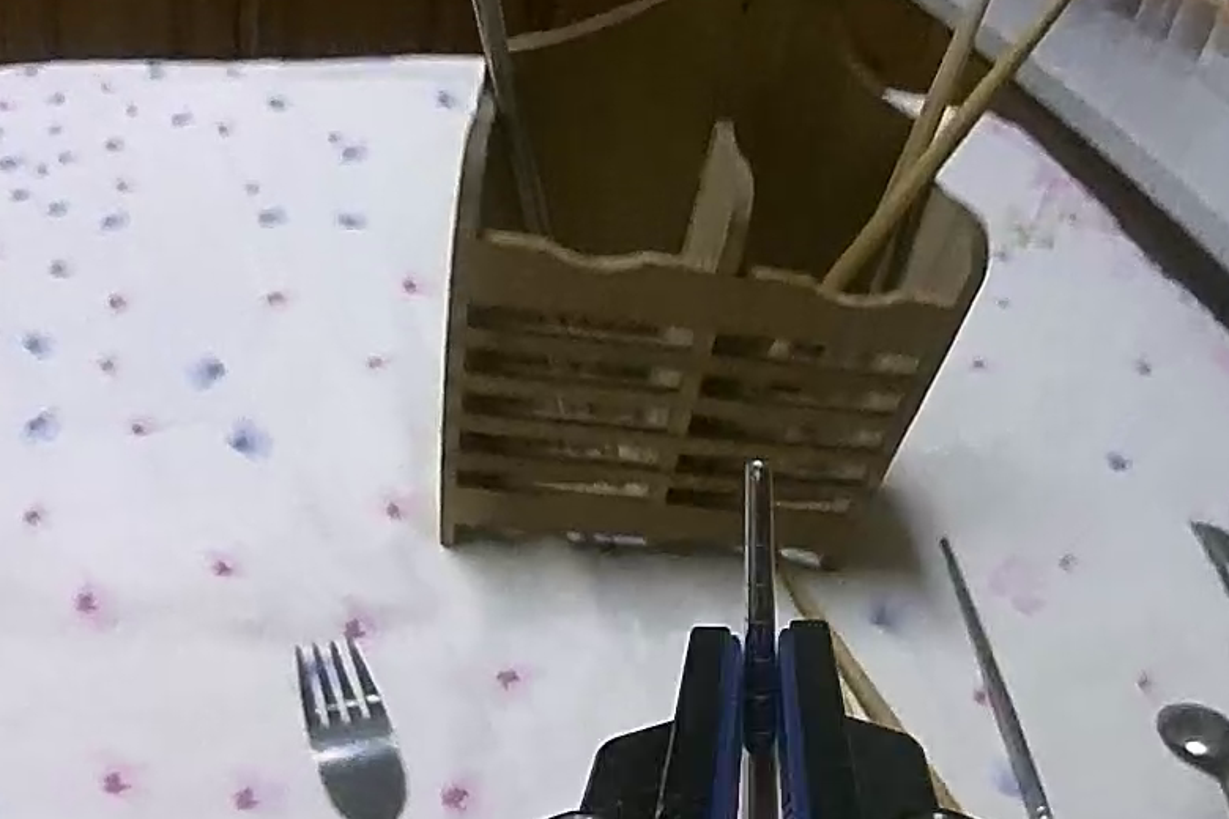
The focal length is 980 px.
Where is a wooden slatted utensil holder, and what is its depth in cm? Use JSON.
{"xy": [676, 150], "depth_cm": 29.7}
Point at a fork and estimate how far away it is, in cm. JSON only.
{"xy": [342, 704], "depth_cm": 25.0}
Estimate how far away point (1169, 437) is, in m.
0.475
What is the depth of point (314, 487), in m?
0.307
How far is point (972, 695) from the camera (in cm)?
31.8
